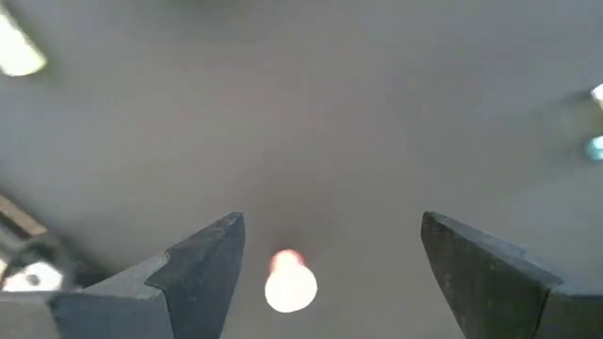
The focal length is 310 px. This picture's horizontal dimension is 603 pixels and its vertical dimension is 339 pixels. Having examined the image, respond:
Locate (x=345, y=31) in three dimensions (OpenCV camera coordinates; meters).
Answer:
(0.035, -0.118, 0.255)

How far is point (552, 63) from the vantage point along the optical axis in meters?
0.275

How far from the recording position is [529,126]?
0.273 metres

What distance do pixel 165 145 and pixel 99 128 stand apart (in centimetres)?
5.1

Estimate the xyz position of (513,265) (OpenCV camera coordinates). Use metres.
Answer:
(0.045, 0.020, 0.065)

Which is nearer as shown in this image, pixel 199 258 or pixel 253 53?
pixel 199 258

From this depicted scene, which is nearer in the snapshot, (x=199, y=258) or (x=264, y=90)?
(x=199, y=258)

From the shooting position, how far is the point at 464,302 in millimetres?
81

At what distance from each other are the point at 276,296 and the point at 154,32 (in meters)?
0.218

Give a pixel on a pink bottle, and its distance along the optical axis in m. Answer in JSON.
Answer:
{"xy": [289, 281], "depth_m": 0.184}

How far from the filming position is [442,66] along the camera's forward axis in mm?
264

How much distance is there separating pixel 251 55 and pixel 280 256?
0.535ft

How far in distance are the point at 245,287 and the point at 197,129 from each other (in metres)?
0.133

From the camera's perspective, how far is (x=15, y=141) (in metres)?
0.227

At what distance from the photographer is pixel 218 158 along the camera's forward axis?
0.800 feet

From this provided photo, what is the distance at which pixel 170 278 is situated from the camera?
0.061 m

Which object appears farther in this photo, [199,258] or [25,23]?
[25,23]

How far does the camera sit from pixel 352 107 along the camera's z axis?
0.839 ft
